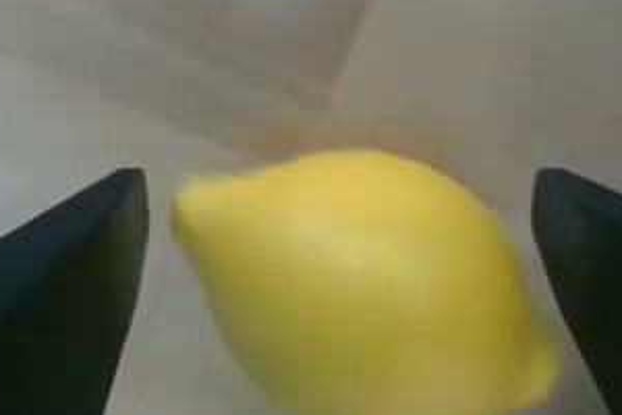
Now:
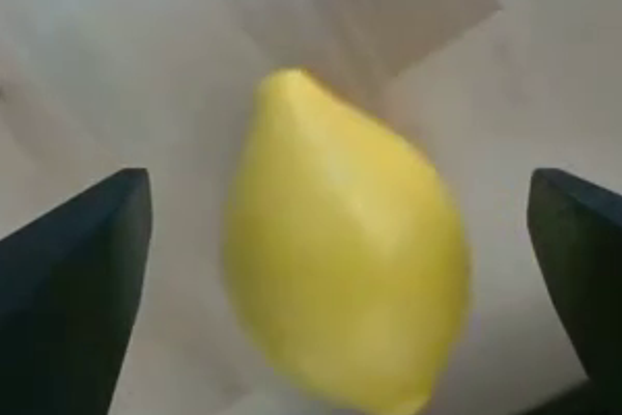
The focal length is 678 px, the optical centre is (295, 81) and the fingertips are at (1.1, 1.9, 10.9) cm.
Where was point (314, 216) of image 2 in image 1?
[316, 297]
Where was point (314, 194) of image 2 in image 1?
[306, 271]
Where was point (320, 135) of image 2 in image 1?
[275, 201]
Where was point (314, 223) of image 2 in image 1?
[316, 302]
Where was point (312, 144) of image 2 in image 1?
[272, 213]
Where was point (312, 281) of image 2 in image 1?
[332, 353]
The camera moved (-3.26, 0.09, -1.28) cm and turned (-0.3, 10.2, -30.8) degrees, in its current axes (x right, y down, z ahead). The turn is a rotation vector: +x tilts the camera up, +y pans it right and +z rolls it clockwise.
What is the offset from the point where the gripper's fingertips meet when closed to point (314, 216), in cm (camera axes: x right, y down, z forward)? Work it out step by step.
Match in image 1: (316, 297)
Lens distortion: small
With the camera's turn undone = (316, 297) rotated by (0.3, -10.2, 30.8) degrees = (84, 246)
Parallax in x = 84 − 314 = -230 px
Pixels from centre = 84 − 295 = -211 px
Depth = (focal length × move right − pixels from centre × move ahead) / parallax = (678 × (-3.26) − (-211) × (-1.28)) / (-230) = (-2210.28 − 270.08) / (-230) = -2480.36 / (-230) = 10.8 cm
Right of the camera = (x − centre x) × depth / focal length = (314 − 295) × 10.8 / 678 = 0.3 cm
Down from the camera = (y − centre y) × depth / focal length = (216 − 81) × 10.8 / 678 = 2.2 cm
Offset = (right, down, depth) − fingertips = (0.3, 2.2, 10.8) − (1.1, 1.9, 10.9) = (-0.8, 0.3, -0.1) cm
Would the fingertips close on that exact spot? yes
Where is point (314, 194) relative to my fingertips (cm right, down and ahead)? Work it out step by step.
Match in image 1: (306, 271)
Lens distortion: small
With the camera's turn undone = (306, 271) rotated by (0.3, -10.2, 30.8) degrees = (89, 218)
Parallax in x = 89 − 314 = -225 px
Pixels from centre = 89 − 295 = -206 px
Depth = (focal length × move right − pixels from centre × move ahead) / parallax = (678 × (-3.26) − (-206) × (-1.28)) / (-225) = (-2210.28 − 263.68) / (-225) = -2473.96 / (-225) = 11.0 cm
Right of the camera = (x − centre x) × depth / focal length = (314 − 295) × 11.0 / 678 = 0.3 cm
Down from the camera = (y − centre y) × depth / focal length = (194 − 81) × 11.0 / 678 = 1.8 cm
Offset = (right, down, depth) − fingertips = (0.3, 1.8, 11.0) − (1.1, 1.9, 10.9) = (-0.8, -0.1, 0.1) cm
Would the fingertips close on that exact spot? yes
